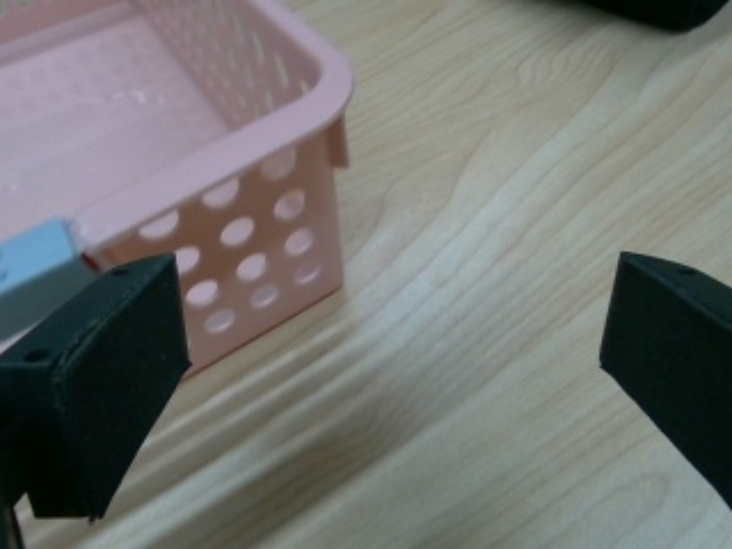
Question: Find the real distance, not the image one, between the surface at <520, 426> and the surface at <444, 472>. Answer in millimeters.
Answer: 26

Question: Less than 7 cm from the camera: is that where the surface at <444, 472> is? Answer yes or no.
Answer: no

